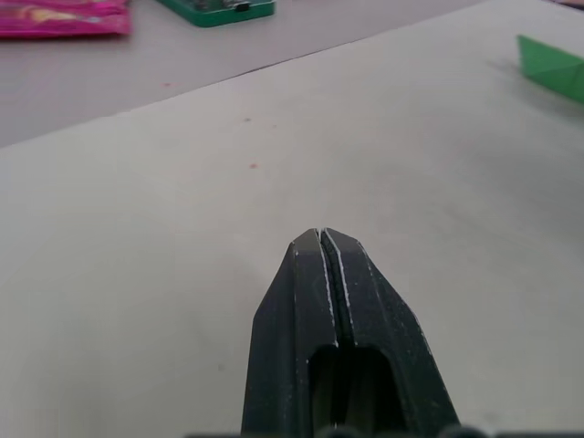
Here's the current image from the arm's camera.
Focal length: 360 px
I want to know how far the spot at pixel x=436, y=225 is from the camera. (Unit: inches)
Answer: 8.1 inches
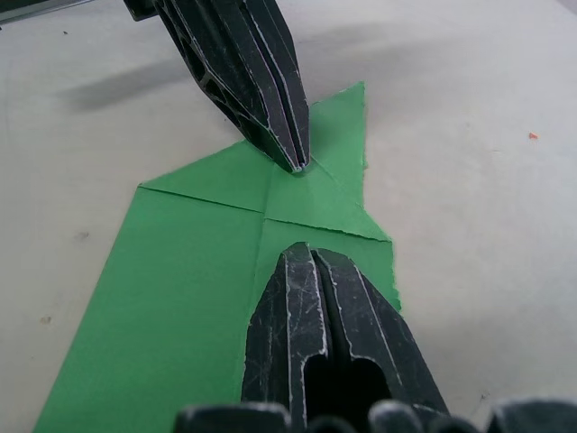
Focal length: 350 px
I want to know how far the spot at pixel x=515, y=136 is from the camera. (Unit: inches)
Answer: 5.4 inches
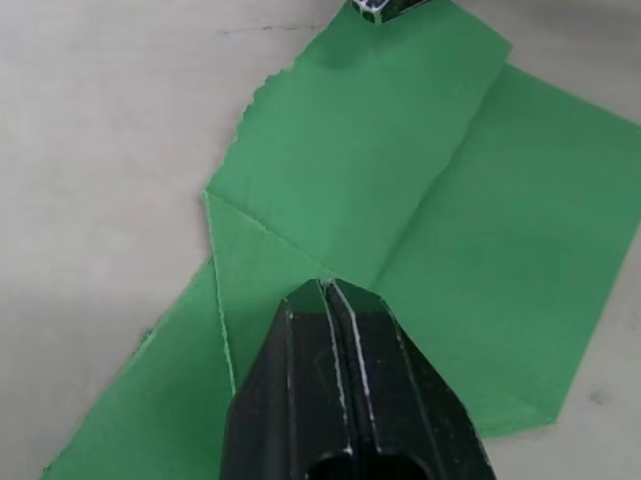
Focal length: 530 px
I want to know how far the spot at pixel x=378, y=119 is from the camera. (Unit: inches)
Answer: 5.0 inches
